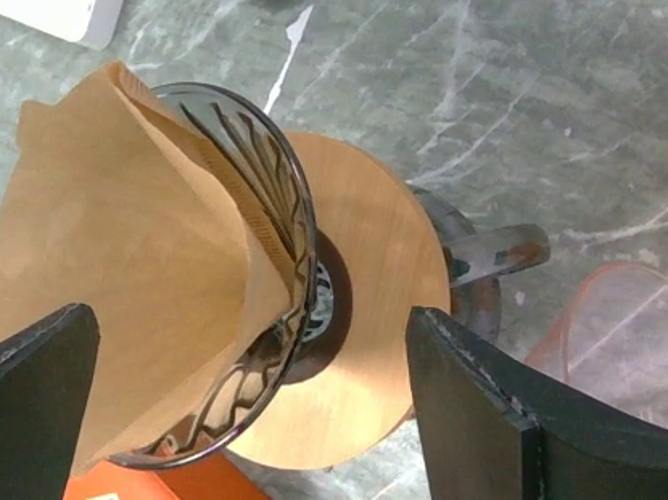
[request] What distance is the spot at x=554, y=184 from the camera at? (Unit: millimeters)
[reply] 311 millimeters
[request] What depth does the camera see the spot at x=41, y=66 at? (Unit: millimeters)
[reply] 459 millimeters
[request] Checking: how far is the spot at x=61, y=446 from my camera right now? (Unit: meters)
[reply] 0.124 meters
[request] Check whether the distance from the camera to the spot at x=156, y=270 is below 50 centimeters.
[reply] yes
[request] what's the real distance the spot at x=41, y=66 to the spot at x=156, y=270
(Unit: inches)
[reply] 13.3 inches
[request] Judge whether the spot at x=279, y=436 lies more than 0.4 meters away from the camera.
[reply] no
